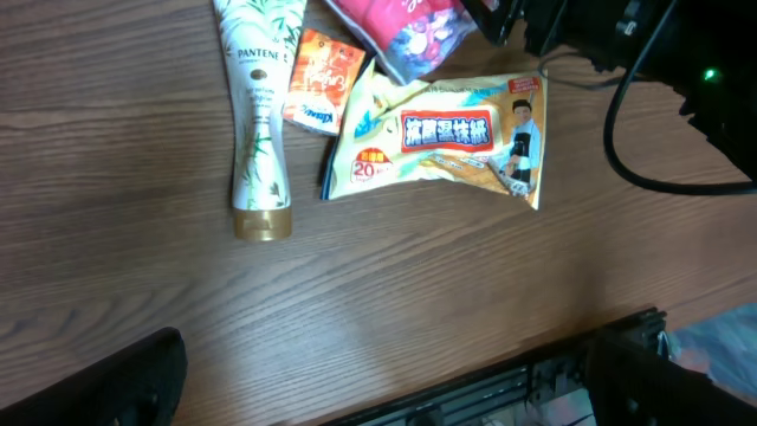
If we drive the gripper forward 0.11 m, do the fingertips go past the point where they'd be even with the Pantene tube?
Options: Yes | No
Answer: No
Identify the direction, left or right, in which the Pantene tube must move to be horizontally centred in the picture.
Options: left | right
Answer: right
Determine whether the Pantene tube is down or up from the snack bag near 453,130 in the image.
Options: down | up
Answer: up
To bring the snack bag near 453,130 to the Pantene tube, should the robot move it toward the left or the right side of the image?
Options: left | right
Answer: left
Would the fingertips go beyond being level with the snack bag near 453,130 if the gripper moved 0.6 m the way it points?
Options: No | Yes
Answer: Yes
